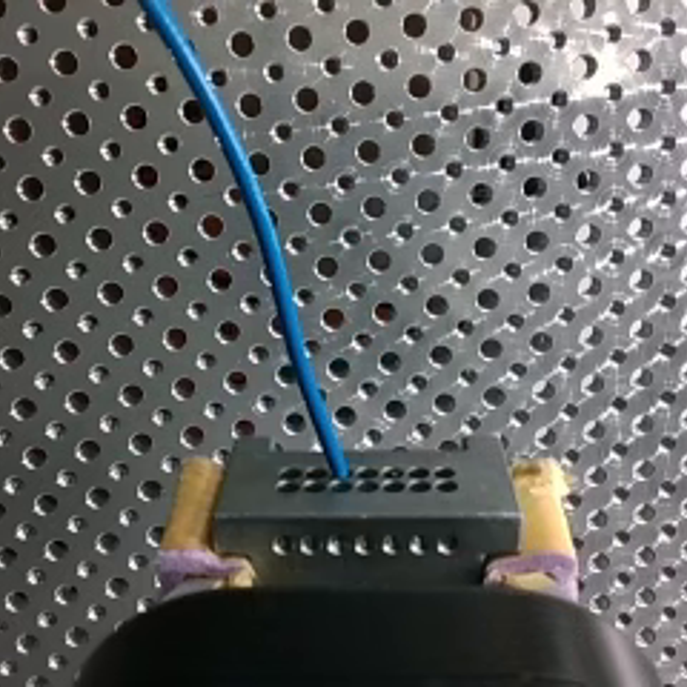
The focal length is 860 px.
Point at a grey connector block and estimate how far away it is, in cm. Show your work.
Location: (402, 525)
Edges: (218, 512), (519, 512)
Apparent size = 519 - 218 = 301 px
True size ≈ 3.6 cm
Distance = focal length * true size / apparent size = 860 * 3.6 / 301 = 10.3 cm
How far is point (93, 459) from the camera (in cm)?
32.5
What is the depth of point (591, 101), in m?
0.30
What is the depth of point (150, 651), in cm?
7.7
